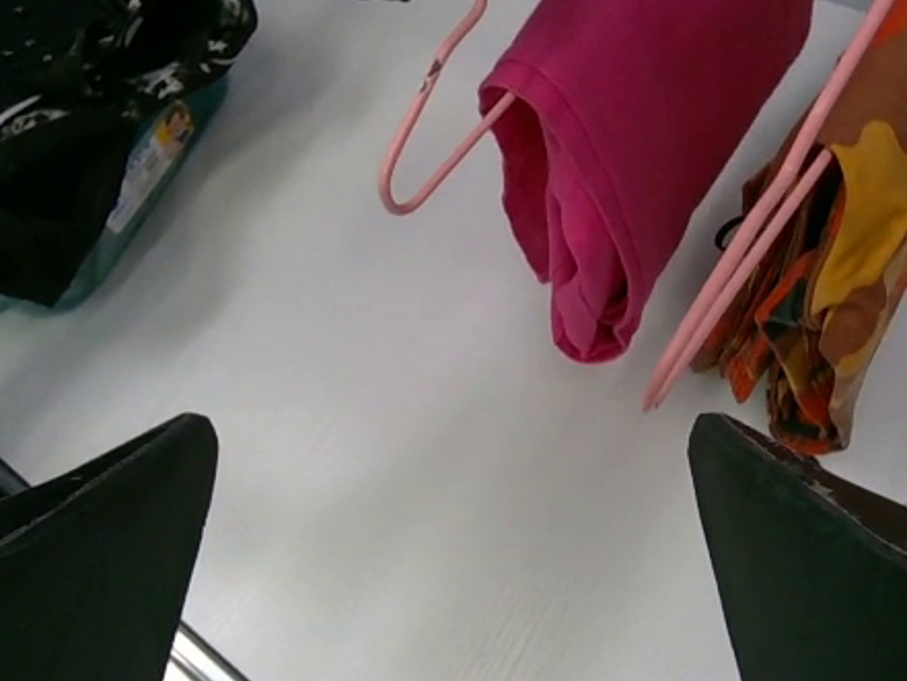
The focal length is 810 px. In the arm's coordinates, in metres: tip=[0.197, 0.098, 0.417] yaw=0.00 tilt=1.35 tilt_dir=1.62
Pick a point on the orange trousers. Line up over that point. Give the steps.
Orange trousers: pixel (883, 190)
Going straight down, the gripper lands at: (581, 643)
Gap right in the picture ≈ 0.129 m
Gap up in the picture ≈ 0.119 m
Picture right, in the arm's axes = (cos(yaw), sin(yaw)) = (cos(0.00), sin(0.00)) = (1.000, 0.000)
Picture up, in the arm's axes = (-sin(yaw), cos(yaw)) = (0.000, 1.000)
Move = gap right · picture right + gap up · picture up = 0.129 · (1.000, 0.000) + 0.119 · (0.000, 1.000) = (0.129, 0.119) m
New position = tip + move = (0.197, 0.098) + (0.129, 0.119) = (0.326, 0.217) m
Length of the move = √(0.129² + 0.119²) = 0.176 m
Lined up to begin with (within 0.02 m)? 0.176 ≥ 0.02, so no
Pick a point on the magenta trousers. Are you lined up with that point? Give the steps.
Magenta trousers: pixel (677, 48)
Going straight down, the gripper lands at: (581, 643)
Gap right in the picture ≈ 0.070 m
Gap up in the picture ≈ 0.215 m
Picture right, in the arm's axes = (cos(yaw), sin(yaw)) = (cos(0.00), sin(0.00)) = (1.000, 0.000)
Picture up, in the arm's axes = (-sin(yaw), cos(yaw)) = (0.000, 1.000)
Move = gap right · picture right + gap up · picture up = 0.070 · (1.000, 0.000) + 0.215 · (0.000, 1.000) = (0.070, 0.215) m
New position = tip + move = (0.197, 0.098) + (0.070, 0.215) = (0.267, 0.313) m
Length of the move = √(0.070² + 0.215²) = 0.226 m
Lined up (within 0.02 m)? 0.226 ≥ 0.02, so no
